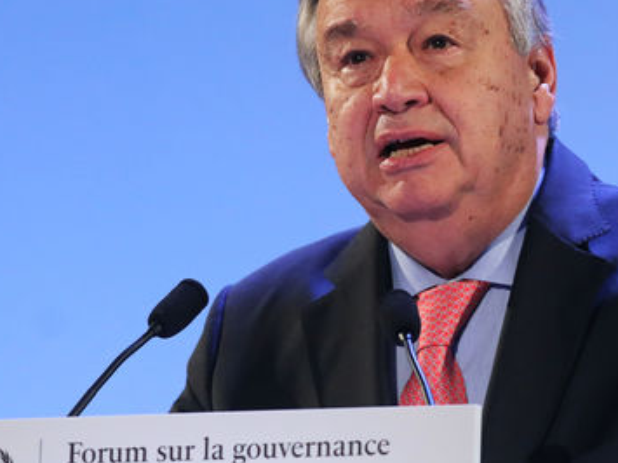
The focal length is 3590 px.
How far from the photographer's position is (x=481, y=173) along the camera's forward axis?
5151 millimetres

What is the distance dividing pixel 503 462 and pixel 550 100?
36.8 inches

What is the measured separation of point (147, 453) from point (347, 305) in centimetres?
198

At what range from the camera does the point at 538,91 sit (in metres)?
5.42

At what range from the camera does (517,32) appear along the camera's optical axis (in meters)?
5.33

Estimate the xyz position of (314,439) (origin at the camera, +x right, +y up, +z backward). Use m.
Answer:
(0.00, -0.19, -3.31)

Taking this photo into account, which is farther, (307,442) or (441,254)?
(441,254)

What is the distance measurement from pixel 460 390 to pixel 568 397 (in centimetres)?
23

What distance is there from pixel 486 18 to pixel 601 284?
498mm

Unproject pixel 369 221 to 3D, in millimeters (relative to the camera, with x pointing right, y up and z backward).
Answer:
(94, 15, -5512)

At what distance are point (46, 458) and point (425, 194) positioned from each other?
1801mm

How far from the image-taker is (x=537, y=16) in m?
5.44

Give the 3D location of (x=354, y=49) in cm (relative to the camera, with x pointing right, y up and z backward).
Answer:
(7, 27, -526)

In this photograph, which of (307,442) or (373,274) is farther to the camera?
(373,274)

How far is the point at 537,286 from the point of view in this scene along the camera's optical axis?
16.3 ft

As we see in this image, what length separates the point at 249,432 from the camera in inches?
131

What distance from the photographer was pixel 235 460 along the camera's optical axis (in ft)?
10.9

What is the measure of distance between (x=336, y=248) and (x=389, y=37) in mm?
572

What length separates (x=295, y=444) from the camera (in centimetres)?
331

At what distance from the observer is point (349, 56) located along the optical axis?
527 cm
